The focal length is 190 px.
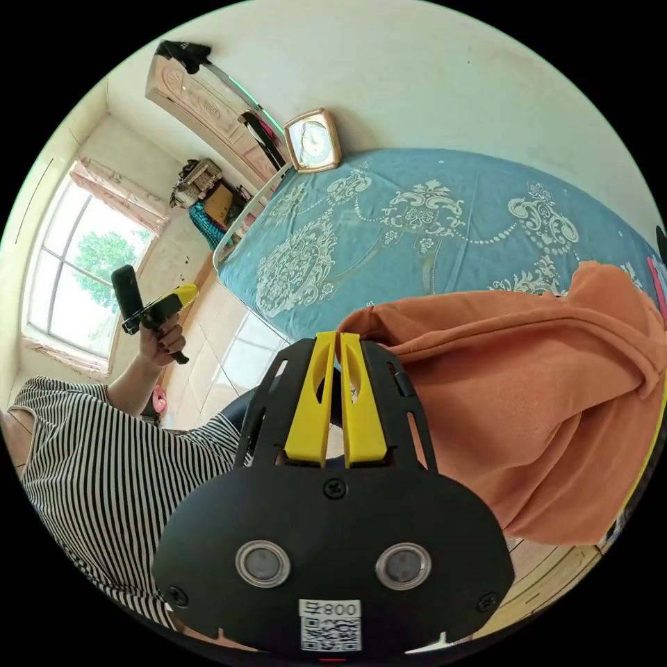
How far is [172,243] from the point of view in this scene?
81.81 inches

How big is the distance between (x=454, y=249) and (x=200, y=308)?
323.5 centimetres

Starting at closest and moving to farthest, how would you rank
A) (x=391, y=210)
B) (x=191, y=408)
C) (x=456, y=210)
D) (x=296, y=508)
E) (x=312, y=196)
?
(x=296, y=508)
(x=456, y=210)
(x=391, y=210)
(x=312, y=196)
(x=191, y=408)

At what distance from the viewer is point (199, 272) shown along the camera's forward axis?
8.815 feet

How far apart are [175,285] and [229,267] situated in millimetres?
2482

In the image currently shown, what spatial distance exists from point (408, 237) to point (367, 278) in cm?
17.6

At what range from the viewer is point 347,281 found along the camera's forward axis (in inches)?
21.78

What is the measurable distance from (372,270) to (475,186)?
0.48 meters

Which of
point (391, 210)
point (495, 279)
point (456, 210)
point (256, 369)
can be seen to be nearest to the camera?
point (495, 279)

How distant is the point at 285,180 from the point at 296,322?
109.2cm

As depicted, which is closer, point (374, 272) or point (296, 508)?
point (296, 508)

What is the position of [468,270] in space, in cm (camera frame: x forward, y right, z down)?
(38.8, 31.7, -16.4)

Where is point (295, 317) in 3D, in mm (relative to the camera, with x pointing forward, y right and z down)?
(598, -129, -66)

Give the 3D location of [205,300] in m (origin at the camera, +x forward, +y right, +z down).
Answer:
(2.555, -2.012, -0.587)

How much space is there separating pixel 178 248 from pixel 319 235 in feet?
9.66

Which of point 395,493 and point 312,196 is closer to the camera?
point 395,493

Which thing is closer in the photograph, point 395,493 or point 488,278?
point 395,493

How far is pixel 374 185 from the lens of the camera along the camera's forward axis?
63.4 cm

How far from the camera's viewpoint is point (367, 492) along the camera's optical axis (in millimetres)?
44

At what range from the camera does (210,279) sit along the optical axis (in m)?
2.73

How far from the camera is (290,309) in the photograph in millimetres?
628

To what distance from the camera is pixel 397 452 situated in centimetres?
5.9

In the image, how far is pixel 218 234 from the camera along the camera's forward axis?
2.10 metres
